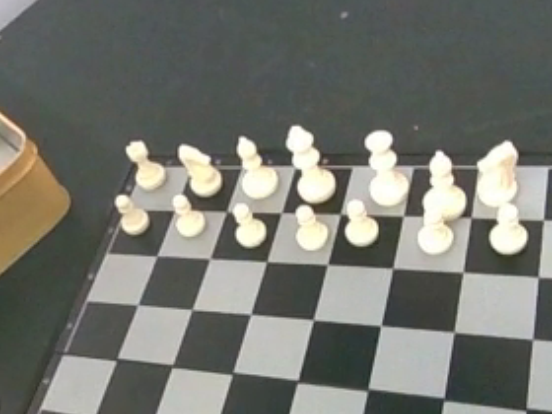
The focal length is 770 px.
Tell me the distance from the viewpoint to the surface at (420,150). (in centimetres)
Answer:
43.4 centimeters
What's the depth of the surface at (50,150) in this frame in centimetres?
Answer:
52.1 centimeters
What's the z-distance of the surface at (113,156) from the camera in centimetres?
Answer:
49.9 centimeters
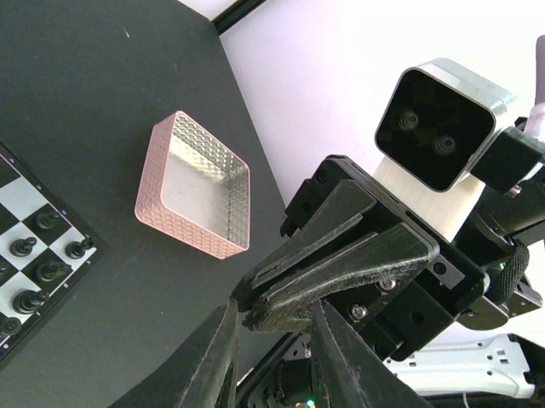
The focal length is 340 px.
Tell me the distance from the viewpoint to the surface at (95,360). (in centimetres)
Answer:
31.8 centimeters
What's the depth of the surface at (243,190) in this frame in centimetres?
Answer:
57.9 centimeters
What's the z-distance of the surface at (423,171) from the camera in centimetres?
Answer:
14.9 centimeters
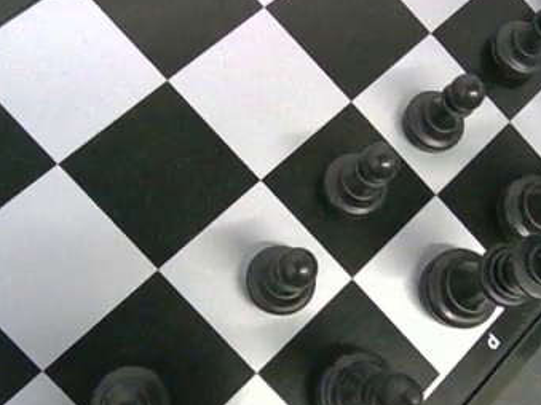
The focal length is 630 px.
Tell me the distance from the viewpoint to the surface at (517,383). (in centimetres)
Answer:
16.3 centimeters
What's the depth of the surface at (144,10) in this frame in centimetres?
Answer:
15.5 centimeters
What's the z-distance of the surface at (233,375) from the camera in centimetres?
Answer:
13.5 centimeters
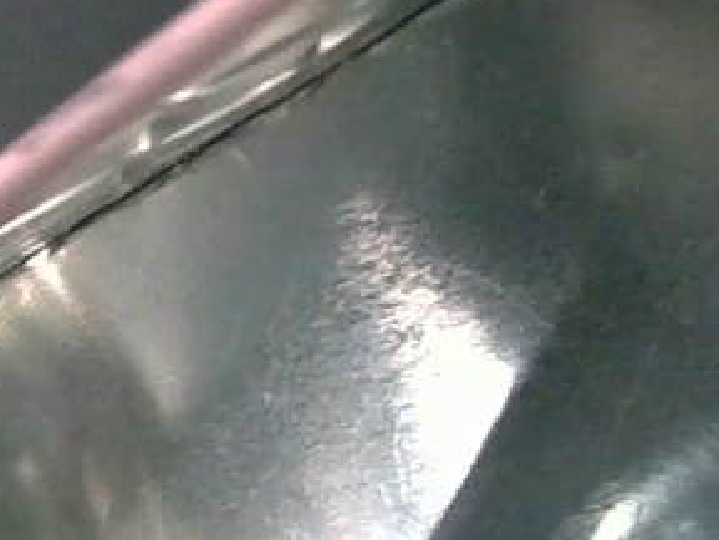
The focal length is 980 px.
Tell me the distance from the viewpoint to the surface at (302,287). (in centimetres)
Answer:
8.7 centimeters
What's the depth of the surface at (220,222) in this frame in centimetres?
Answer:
8.7 centimeters
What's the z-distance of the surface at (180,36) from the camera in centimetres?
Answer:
8.2 centimeters
